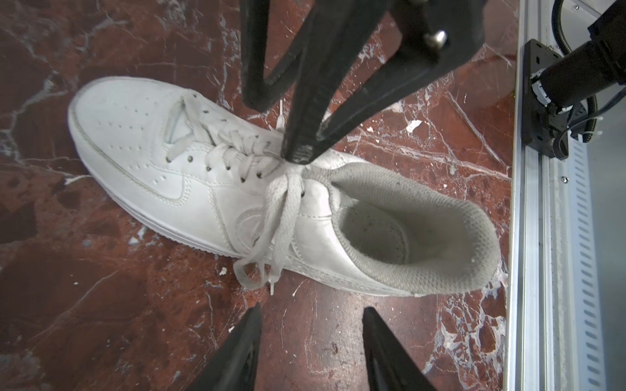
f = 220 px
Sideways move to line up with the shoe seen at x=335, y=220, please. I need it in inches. right: 0.6 in
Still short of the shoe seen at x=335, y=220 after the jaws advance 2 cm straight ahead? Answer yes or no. yes
